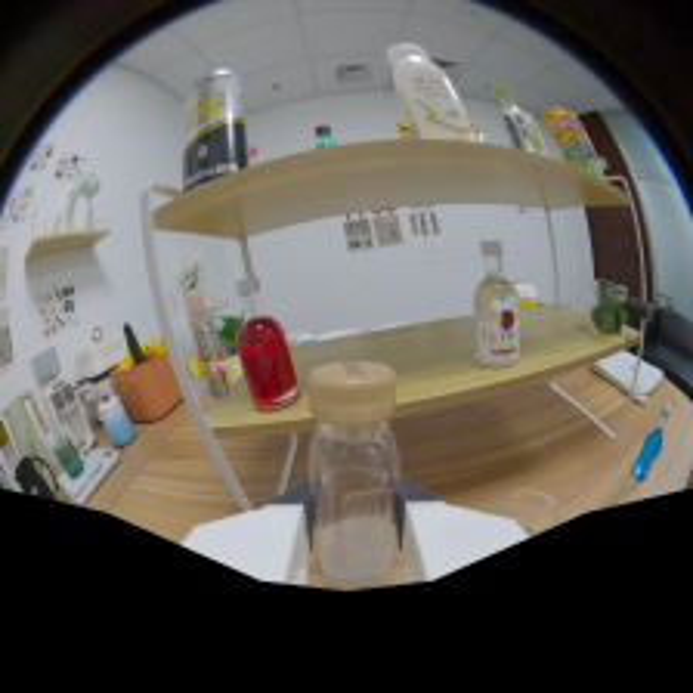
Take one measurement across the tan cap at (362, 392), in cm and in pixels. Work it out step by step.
True size: about 2.9 cm
Endpoints: (310, 392), (394, 392)
Apparent size = 394 - 310 = 84 px
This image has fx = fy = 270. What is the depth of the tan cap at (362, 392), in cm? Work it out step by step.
Distance = focal length * true size / apparent size = 270 * 2.9 / 84 = 9.3 cm
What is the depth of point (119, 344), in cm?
57.9
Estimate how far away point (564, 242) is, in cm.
178.5
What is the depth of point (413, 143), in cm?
12.4
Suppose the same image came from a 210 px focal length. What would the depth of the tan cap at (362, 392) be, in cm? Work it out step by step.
Distance = focal length * true size / apparent size = 210 * 2.9 / 84 = 7.2 cm
